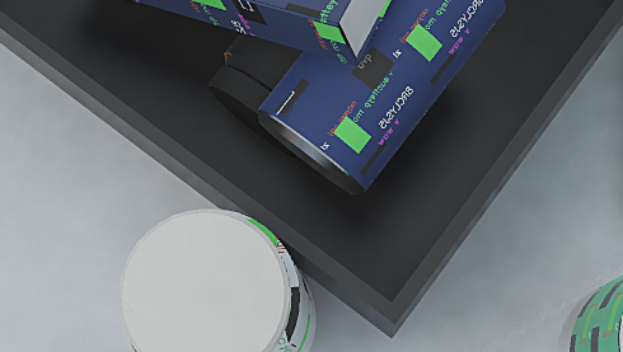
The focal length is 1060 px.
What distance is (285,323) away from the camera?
454mm

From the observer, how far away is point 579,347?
523mm

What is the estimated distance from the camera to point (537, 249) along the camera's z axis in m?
0.600

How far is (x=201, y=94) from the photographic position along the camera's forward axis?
24.69 inches

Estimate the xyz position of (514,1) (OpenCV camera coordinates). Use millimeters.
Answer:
(119, -102, 627)

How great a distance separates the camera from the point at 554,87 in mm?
495

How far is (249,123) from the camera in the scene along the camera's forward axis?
1.962 ft

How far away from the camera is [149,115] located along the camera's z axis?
2.056ft

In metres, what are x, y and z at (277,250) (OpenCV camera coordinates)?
(-0.015, 0.032, 0.458)

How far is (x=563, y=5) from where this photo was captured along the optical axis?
62.5 centimetres

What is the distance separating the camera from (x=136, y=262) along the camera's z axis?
0.458 m
